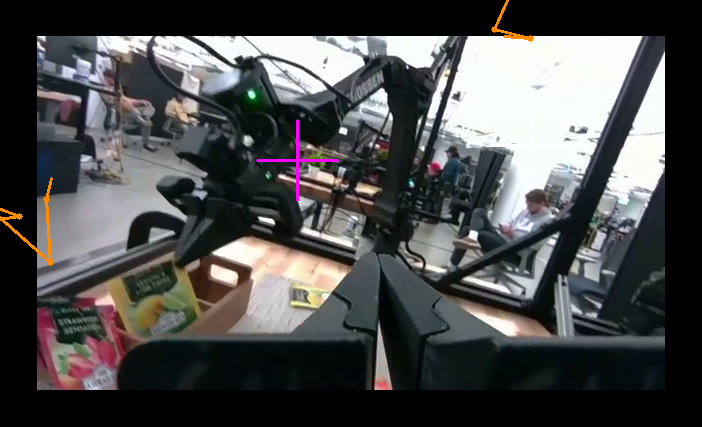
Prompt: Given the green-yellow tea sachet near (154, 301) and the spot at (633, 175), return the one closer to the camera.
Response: the green-yellow tea sachet near (154, 301)

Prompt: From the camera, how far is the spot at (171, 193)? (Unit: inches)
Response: 14.5 in

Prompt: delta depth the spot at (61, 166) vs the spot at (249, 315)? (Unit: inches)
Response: 95.7 in

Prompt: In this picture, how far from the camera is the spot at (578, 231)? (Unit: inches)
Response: 25.4 in

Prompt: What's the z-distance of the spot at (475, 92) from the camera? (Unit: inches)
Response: 168.2 in

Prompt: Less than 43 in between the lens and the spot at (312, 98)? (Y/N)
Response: Y

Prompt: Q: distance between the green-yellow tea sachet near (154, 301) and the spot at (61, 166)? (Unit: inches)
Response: 141.1 in

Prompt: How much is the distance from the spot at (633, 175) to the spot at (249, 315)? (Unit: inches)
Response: 178.3 in

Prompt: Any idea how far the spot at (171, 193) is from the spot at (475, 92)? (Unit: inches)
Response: 182.2 in

